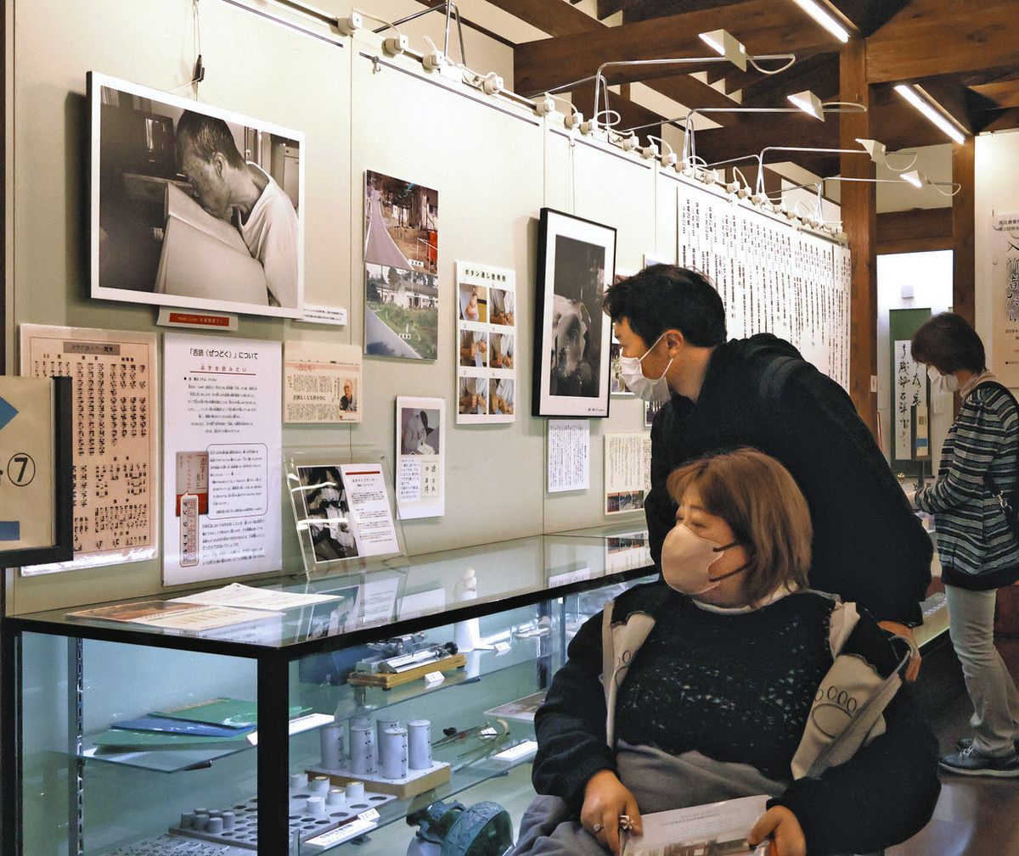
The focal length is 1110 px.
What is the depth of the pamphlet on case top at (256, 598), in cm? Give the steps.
Edge pixels: (172, 600), (341, 597)
Actual size ≈ 35.1 cm
Size in pixels = √((341 - 172)² + (600 - 597)²) = 169 px
Distance from the camera = focal length · actual size / size in pixels = 1110 · 35.1 / 169 = 230.5 cm
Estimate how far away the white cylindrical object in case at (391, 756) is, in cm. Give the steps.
Edge pixels: (393, 726), (393, 780)
Actual size ≈ 10.9 cm
Size in pixels = 780 - 726 = 54 px
Distance from the camera = focal length · actual size / size in pixels = 1110 · 10.9 / 54 = 224.1 cm
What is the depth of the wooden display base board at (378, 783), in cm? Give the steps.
Edge pixels: (308, 777), (451, 772)
Actual size ≈ 28.8 cm
Size in pixels = √((451 - 308)² + (777 - 772)²) = 143 px
Distance from the camera = focal length · actual size / size in pixels = 1110 · 28.8 / 143 = 223.6 cm
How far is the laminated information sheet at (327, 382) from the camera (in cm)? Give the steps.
Edge pixels: (322, 342), (322, 423)
Actual size ≈ 20.6 cm
Size in pixels = 423 - 342 = 81 px
Distance from the camera = focal length · actual size / size in pixels = 1110 · 20.6 / 81 = 282.3 cm
